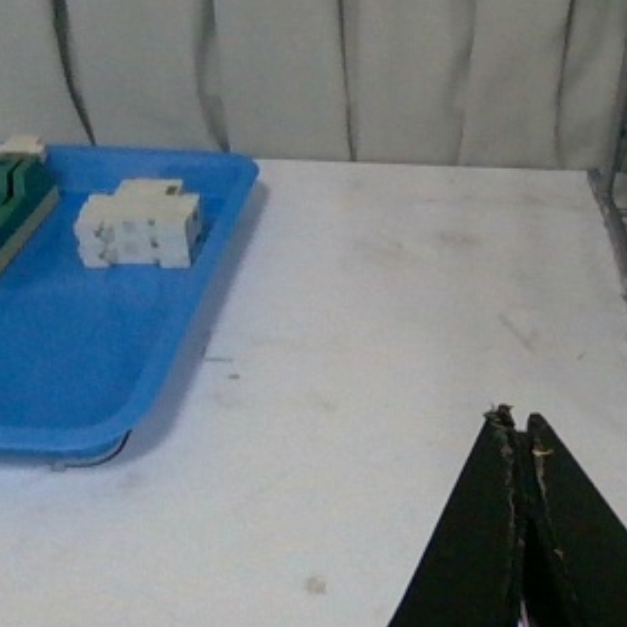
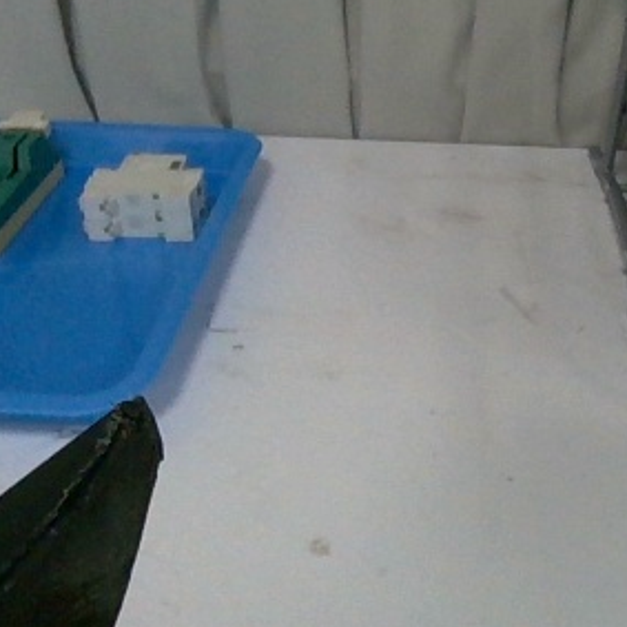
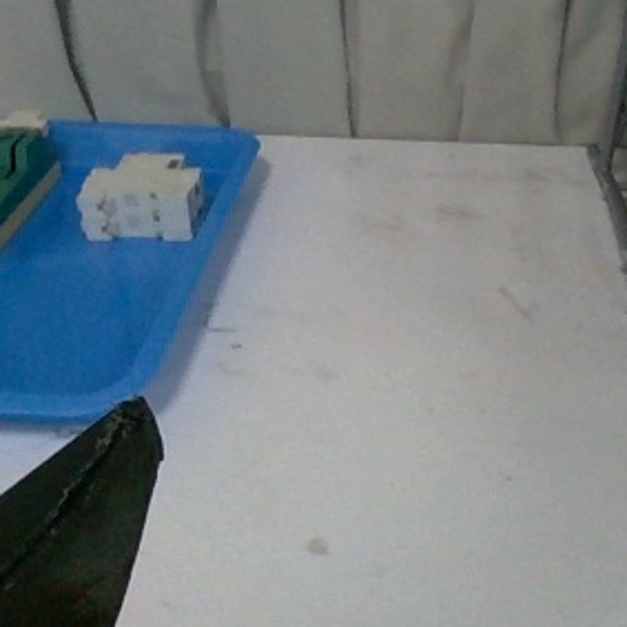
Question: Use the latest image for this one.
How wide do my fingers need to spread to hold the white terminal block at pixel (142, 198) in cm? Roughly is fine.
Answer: 9 cm.

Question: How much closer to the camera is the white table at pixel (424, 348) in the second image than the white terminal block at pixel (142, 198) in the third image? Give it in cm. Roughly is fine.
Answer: 8 cm.

